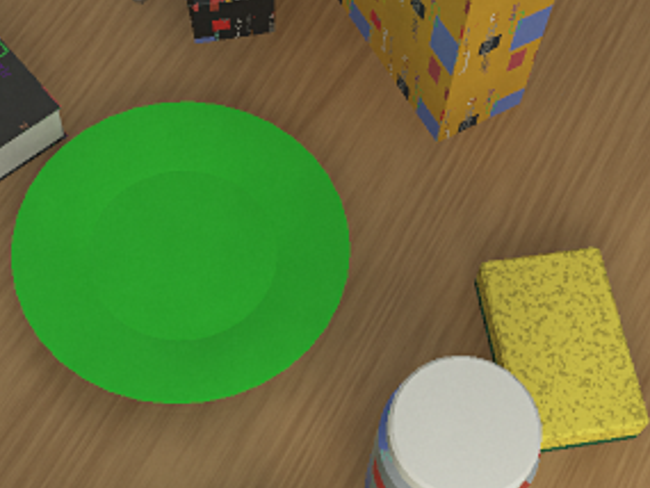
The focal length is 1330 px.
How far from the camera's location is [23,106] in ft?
2.505

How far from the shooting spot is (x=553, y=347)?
72.1 centimetres

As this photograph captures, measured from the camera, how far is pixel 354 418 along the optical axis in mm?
722

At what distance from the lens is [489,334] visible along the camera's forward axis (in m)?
0.743

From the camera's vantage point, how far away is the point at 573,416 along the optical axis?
70.3cm

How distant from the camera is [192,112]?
789 mm

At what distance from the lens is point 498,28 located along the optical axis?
0.720m

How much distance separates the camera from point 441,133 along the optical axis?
2.607ft
